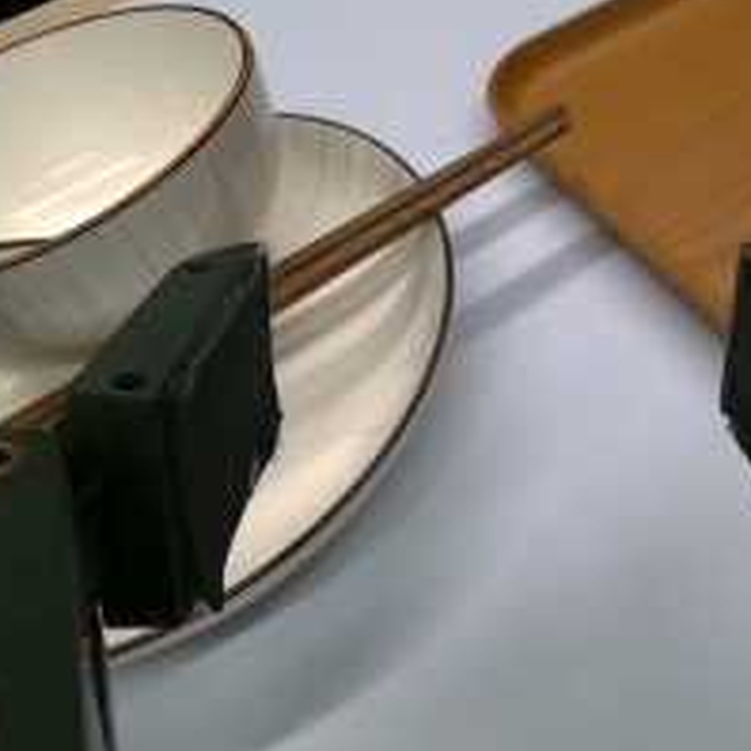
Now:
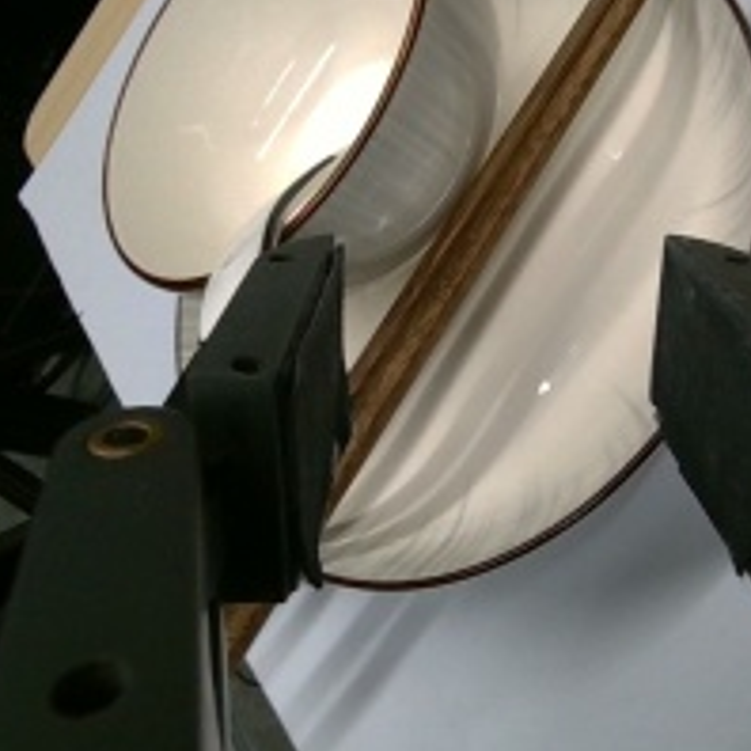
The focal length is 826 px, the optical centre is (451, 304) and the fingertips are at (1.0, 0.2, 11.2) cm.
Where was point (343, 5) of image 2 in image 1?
[158, 130]
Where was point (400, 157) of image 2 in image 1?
[108, 261]
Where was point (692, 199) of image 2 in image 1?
[358, 422]
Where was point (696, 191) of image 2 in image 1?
[362, 417]
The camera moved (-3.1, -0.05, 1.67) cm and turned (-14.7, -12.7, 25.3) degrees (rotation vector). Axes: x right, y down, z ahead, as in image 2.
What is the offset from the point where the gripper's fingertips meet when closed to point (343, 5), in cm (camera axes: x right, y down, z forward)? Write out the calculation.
Match in image 1: (158, 130)
Lens distortion: small
Corrected for the turn = (158, 130) rotated by (14.7, 12.7, -25.3) degrees = (243, 25)
Parallax in x = 243 - 343 = -100 px
Pixels from centre = 243 - 451 = -208 px
Depth = (focal length * move right - pixels from centre * move ahead) / parallax = (826 * (-3.1) - (-208) * 1.67) / (-100) = (-2560.6 - (-347.36)) / (-100) = -2213.24 / (-100) = 22.1 cm
Right of the camera = (x - centre x) * depth / focal length = (343 - 451) * 22.1 / 826 = -2.9 cm
Down from the camera = (y - centre y) * depth / focal length = (5 - 304) * 22.1 / 826 = -8.0 cm
Offset = (right, down, depth) - fingertips = (-2.9, -8.0, 22.1) - (1.0, 0.2, 11.2) = (-3.9, -8.2, 10.9) cm
Between the fingers? no
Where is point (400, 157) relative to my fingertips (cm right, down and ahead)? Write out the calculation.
Match in image 1: (108, 261)
Lens distortion: small
Corrected for the turn = (108, 261) rotated by (14.7, 12.7, -25.3) degrees = (266, 166)
Parallax in x = 266 - 400 = -134 px
Pixels from centre = 266 - 451 = -185 px
Depth = (focal length * move right - pixels from centre * move ahead) / parallax = (826 * (-3.1) - (-185) * 1.67) / (-134) = (-2560.6 - (-308.95)) / (-134) = -2251.65 / (-134) = 16.8 cm
Right of the camera = (x - centre x) * depth / focal length = (400 - 451) * 16.8 / 826 = -1.0 cm
Down from the camera = (y - centre y) * depth / focal length = (157 - 304) * 16.8 / 826 = -3.0 cm
Offset = (right, down, depth) - fingertips = (-1.0, -3.0, 16.8) - (1.0, 0.2, 11.2) = (-2.0, -3.2, 5.6) cm
Between the fingers? no
